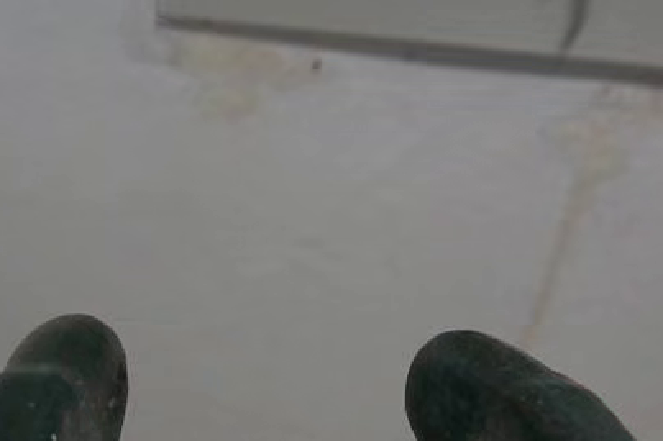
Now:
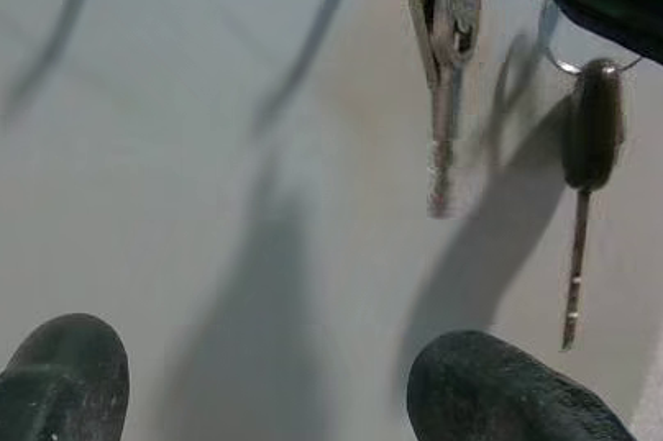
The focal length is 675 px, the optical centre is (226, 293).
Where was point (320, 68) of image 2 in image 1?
out of view
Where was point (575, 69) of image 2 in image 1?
out of view
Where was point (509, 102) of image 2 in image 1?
out of view
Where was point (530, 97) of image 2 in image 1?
out of view
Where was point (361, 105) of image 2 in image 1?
out of view
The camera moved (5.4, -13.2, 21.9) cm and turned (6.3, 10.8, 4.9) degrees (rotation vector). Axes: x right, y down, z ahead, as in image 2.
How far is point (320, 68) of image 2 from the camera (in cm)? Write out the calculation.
Same point in image 1: out of view, so can't triangulate
Estimated depth ≈ 17.8 cm
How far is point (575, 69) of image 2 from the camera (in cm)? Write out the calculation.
Same point in image 1: out of view, so can't triangulate
Estimated depth ≈ 18.6 cm
